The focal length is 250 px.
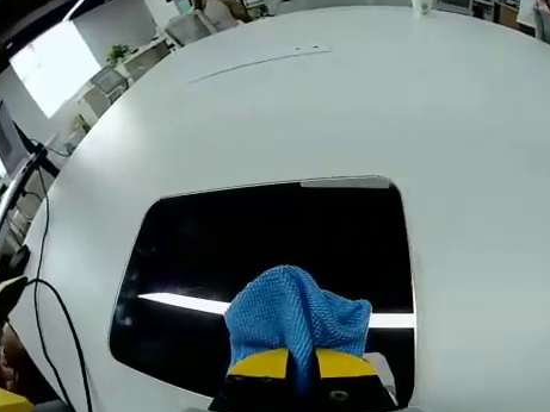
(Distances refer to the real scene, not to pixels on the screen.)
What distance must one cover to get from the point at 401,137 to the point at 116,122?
64.8 cm

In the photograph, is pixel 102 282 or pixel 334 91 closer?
pixel 102 282

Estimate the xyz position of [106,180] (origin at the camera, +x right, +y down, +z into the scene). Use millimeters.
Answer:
(-270, -50, 338)

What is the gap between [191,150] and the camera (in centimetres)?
29.0

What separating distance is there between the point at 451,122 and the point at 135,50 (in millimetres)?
4319

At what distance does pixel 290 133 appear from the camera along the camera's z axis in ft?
0.812

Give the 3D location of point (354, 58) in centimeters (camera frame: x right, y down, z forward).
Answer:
(12.5, -24.6, 34.6)

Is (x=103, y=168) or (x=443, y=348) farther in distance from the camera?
(x=103, y=168)

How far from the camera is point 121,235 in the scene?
24.0 centimetres

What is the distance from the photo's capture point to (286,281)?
116mm

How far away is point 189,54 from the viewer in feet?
2.506

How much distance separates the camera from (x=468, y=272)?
0.119 m

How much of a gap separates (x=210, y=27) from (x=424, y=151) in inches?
80.65

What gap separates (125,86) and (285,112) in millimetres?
3187

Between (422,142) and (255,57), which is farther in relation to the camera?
(255,57)

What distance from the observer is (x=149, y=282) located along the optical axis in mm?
181

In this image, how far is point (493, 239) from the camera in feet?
0.408

